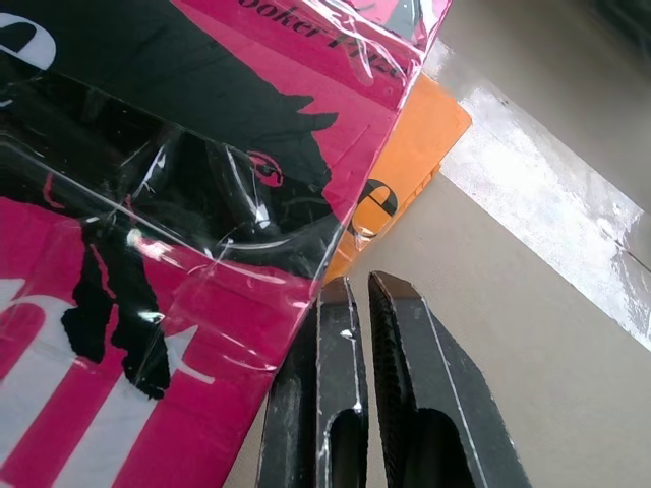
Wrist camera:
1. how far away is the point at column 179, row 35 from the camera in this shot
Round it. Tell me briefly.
The depth is 9 cm.
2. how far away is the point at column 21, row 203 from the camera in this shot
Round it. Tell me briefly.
The depth is 7 cm.
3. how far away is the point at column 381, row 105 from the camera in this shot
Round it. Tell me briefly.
The depth is 9 cm.
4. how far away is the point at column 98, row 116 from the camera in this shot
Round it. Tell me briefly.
The depth is 8 cm.
